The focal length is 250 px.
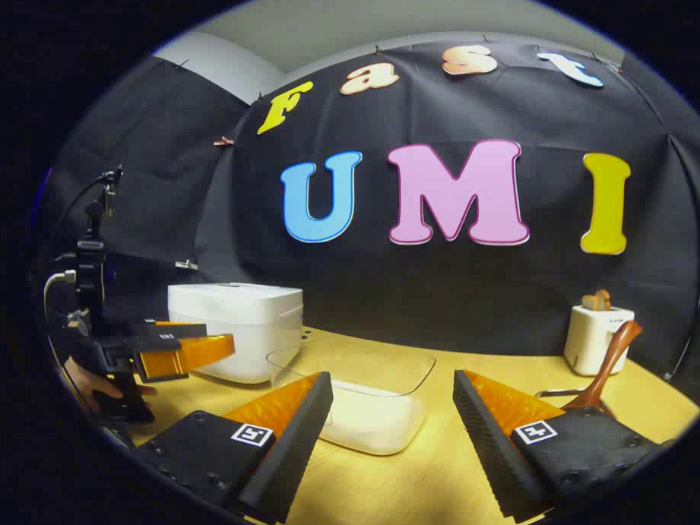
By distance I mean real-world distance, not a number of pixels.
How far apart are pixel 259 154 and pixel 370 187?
59.9cm

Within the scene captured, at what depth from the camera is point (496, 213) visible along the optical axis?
0.503 m

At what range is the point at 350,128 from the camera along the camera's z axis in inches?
28.12

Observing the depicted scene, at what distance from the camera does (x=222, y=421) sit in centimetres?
7.0

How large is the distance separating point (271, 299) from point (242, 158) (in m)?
0.946

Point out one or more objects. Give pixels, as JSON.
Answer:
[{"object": "wooden spoon", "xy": [608, 365]}]

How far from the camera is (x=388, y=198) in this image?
64.9 centimetres

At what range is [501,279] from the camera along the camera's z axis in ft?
1.711

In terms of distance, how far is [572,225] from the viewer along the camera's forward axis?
0.401m

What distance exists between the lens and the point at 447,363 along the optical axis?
21.02 inches

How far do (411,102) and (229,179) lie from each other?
881 millimetres

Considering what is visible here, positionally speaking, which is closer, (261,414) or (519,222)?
(261,414)

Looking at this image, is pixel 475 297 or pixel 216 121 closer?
pixel 475 297

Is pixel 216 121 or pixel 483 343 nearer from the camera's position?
pixel 483 343

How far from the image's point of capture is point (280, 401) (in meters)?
0.103

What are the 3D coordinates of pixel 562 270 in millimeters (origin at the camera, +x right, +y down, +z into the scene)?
(515, 17, 431)

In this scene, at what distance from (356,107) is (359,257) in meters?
0.611

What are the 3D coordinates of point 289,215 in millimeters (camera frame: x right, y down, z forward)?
(-210, -183, 812)
